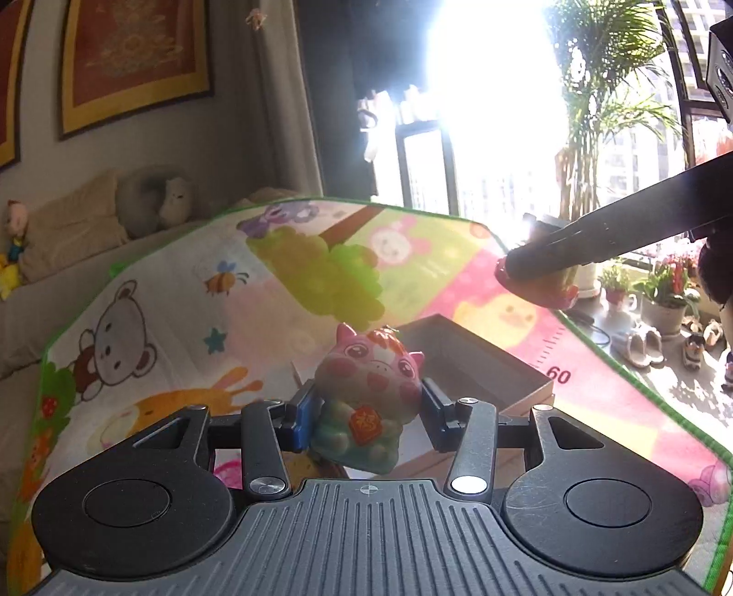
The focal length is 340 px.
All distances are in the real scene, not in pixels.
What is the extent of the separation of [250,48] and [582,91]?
158.5 centimetres

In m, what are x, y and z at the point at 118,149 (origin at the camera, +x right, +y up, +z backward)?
(-0.996, 0.613, -0.997)

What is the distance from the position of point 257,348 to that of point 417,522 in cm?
52.1

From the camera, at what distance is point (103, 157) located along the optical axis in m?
0.972

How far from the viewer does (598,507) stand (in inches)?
1.79

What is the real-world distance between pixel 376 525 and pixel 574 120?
1975 millimetres

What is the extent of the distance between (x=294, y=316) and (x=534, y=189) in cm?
206.2

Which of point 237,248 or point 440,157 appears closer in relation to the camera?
point 237,248

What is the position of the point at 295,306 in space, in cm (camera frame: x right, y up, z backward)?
(-11.9, -0.7, -55.6)

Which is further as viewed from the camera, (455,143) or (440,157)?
(440,157)

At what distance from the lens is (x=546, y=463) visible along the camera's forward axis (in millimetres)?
63

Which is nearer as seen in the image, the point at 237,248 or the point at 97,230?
the point at 237,248

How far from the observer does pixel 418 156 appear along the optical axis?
312.9cm

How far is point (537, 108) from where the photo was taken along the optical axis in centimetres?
164.2

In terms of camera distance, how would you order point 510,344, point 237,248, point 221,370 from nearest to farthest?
point 510,344
point 221,370
point 237,248

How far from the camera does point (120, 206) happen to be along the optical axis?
0.976m

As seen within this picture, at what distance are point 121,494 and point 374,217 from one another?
0.621 m

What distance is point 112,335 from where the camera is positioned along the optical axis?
567mm

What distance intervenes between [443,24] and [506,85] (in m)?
0.572

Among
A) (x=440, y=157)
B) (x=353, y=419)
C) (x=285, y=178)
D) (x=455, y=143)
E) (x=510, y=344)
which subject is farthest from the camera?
(x=440, y=157)

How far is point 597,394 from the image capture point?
1.047 feet

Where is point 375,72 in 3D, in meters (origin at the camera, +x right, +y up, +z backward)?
(0.045, 1.269, -1.582)

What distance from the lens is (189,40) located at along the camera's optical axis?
0.971 m
